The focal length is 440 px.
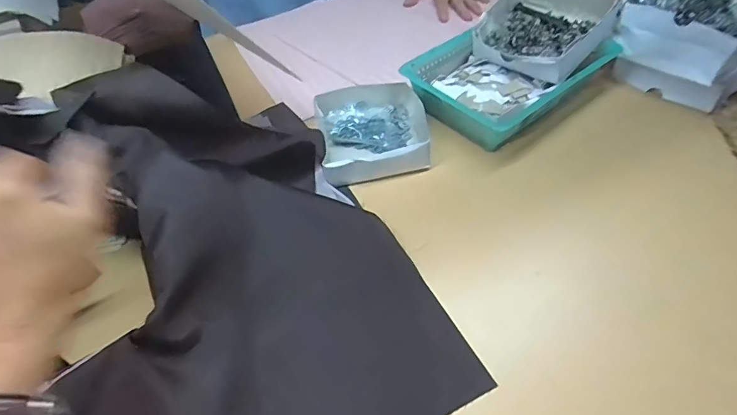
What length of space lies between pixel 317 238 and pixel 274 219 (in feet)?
0.150

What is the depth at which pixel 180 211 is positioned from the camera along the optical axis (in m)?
0.374

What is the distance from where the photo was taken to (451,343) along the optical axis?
1.285 ft

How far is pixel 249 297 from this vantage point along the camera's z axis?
362 millimetres

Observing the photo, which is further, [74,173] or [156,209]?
[156,209]

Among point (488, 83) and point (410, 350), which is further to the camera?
point (488, 83)

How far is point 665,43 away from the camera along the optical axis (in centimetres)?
52.7

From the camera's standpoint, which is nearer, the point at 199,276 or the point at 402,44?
the point at 199,276

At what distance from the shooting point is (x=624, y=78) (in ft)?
1.966

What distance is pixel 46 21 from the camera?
0.682 meters

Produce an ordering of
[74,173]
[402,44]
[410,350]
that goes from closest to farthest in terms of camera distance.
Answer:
[74,173]
[410,350]
[402,44]

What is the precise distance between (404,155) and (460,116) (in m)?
0.085

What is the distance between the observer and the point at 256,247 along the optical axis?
0.398 meters

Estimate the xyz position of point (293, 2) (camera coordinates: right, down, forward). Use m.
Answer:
(-0.140, -0.382, 0.829)

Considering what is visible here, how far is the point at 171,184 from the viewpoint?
394 millimetres

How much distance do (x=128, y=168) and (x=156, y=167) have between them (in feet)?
0.109

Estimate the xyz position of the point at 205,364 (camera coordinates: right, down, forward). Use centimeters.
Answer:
(-11.7, 11.2, 31.7)

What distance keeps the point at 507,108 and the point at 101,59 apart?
0.534 meters

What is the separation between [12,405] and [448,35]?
729 millimetres

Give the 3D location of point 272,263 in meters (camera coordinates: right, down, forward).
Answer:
(-0.085, 0.050, 0.395)

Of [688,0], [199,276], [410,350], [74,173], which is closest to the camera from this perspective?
[74,173]

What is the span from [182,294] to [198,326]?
2.7 centimetres

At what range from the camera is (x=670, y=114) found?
1.940ft
